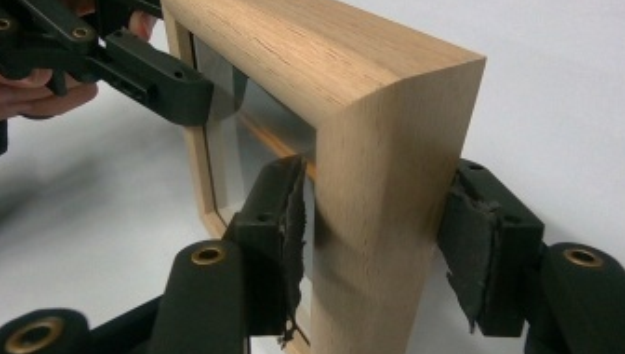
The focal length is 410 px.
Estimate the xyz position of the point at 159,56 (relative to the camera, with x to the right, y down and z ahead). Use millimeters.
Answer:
(-54, -43, 145)

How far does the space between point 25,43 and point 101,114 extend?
209mm

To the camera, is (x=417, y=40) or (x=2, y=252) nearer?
(x=417, y=40)

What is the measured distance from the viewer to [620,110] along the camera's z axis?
0.610 feet

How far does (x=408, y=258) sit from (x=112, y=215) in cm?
21.6

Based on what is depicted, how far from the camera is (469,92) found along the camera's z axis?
0.076m

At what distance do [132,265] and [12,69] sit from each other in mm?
113

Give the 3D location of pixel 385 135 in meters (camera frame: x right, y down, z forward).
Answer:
(0.012, -0.007, 0.067)

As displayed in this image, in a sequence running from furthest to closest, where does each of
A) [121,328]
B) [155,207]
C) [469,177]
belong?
[155,207]
[469,177]
[121,328]

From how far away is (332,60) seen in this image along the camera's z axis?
2.79 inches

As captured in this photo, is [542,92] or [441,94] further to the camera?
[542,92]

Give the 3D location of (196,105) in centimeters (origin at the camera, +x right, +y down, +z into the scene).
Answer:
(-4.2, -2.6, 15.0)

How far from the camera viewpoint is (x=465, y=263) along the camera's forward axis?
83mm

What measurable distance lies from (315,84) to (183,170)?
0.205 m

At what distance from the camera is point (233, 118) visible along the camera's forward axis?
0.146 metres

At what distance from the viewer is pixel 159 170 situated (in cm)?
26.6

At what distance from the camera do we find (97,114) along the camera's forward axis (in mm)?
339

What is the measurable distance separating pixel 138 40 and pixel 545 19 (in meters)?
0.236

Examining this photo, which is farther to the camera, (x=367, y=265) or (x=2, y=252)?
(x=2, y=252)

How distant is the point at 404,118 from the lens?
6.7 cm

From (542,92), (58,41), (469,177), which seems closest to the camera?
(469,177)

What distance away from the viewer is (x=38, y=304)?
0.733 feet

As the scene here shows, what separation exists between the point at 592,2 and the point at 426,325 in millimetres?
228
